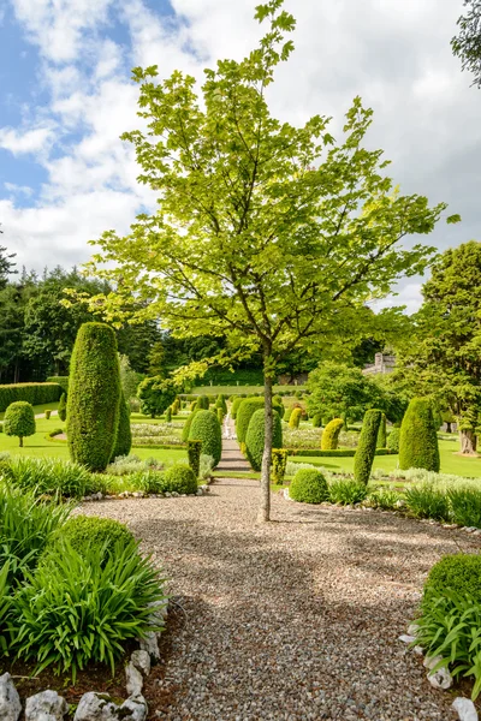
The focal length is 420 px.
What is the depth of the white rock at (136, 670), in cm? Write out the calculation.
Opposite edges: (144, 649), (128, 697)
Real span: about 30.4 cm
Span in pixels = sqrt((144 - 128)^2 + (697 - 649)^2) = 51 px
Distance = focal length * real span / span in pixels = 420 * 30.4 / 51 = 250.4 cm
